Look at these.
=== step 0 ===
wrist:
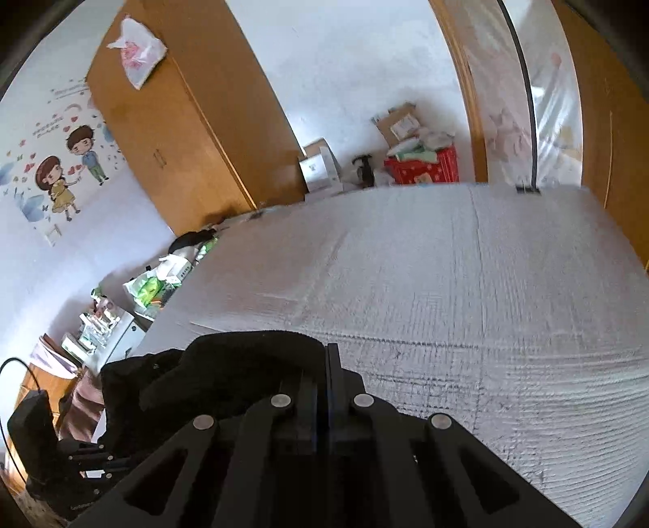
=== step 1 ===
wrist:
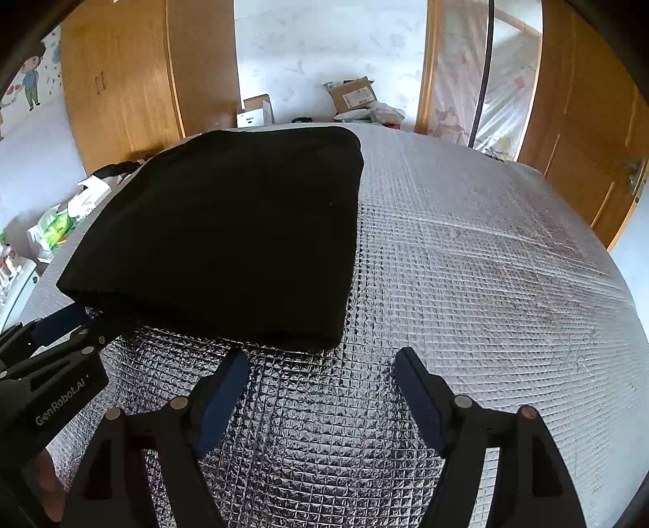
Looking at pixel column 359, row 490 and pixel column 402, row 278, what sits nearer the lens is pixel column 359, row 490.
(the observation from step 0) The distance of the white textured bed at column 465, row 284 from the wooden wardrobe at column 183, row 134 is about 1159 mm.
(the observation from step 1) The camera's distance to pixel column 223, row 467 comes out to 92 mm.
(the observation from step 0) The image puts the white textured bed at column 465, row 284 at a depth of 234 mm.
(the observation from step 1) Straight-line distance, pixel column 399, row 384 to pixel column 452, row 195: 237 mm.
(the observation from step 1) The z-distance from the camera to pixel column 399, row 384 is 115 mm.
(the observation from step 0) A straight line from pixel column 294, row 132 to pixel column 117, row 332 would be 1389 mm long.
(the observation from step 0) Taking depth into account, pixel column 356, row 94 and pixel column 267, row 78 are 511 mm apart.
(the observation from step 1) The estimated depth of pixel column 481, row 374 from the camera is 124 mm.
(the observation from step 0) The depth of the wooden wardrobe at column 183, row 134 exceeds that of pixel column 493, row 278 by 596 mm.
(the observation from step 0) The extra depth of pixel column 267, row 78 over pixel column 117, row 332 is 174 mm.
